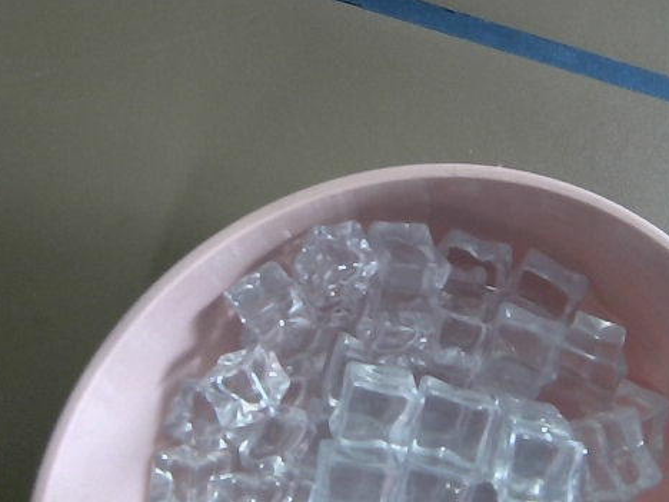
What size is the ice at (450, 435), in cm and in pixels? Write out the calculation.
True size: about 2.4 cm
Edge pixels: (442, 464), (465, 389)
Size in pixels = sqrt((465 - 442)^2 + (464 - 389)^2) = 78 px
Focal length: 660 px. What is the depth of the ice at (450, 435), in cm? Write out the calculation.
Depth = focal length * true size / size in pixels = 660 * 2.4 / 78 = 20.3 cm
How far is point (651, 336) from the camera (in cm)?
21.7
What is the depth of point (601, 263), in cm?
20.7
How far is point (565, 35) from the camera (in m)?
0.27
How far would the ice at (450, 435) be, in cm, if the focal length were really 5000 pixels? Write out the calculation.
Depth = focal length * true size / size in pixels = 5000 * 2.4 / 78 = 153.8 cm
